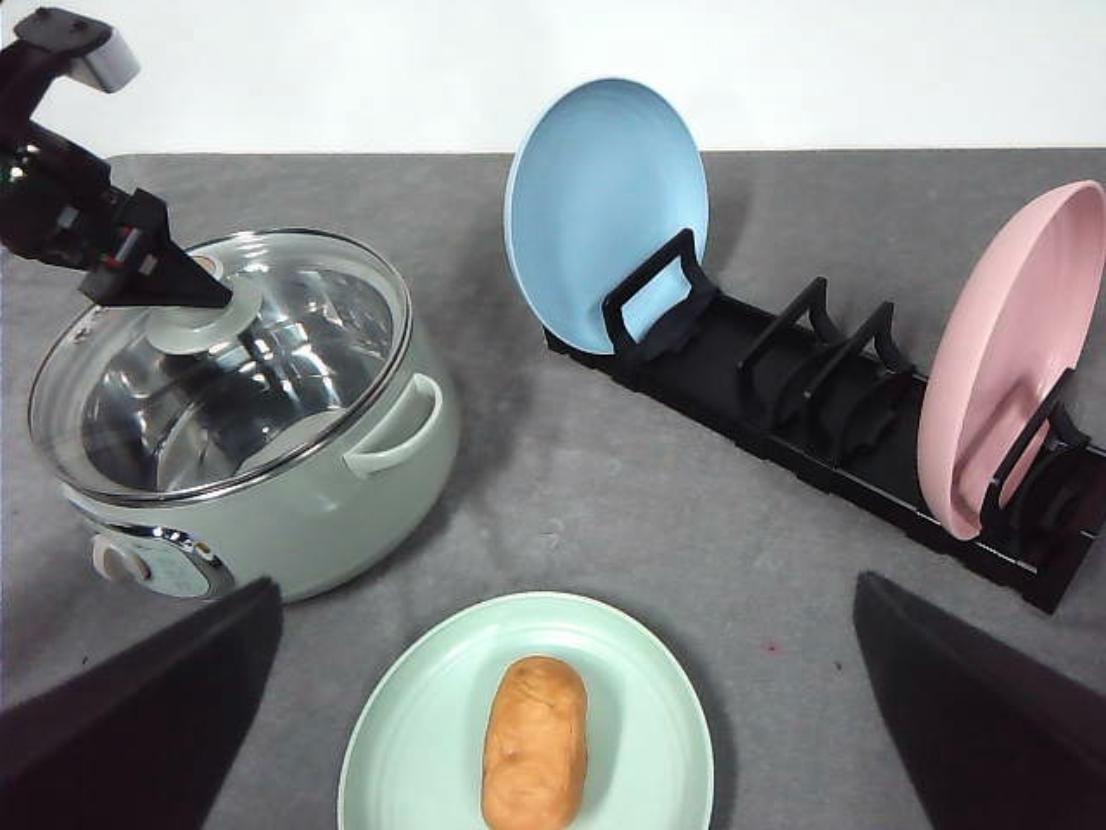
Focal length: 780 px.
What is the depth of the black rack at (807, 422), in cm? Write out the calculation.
True size ≈ 13.0 cm
Opposite edges: (799, 476), (891, 304)
Apparent size = √((891 − 799)² + (476 − 304)²) = 195 px
Depth = focal length × true size ÷ apparent size = 780 × 13.0 ÷ 195 = 52.0 cm
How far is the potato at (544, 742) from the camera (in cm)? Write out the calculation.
True size ≈ 5.0 cm
Opposite edges: (486, 742), (584, 742)
Apparent size = 584 − 486 = 98 px
Depth = focal length × true size ÷ apparent size = 780 × 5.0 ÷ 98 = 39.8 cm
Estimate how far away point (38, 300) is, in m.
0.831
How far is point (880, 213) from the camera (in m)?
0.707
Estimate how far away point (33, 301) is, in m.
0.829
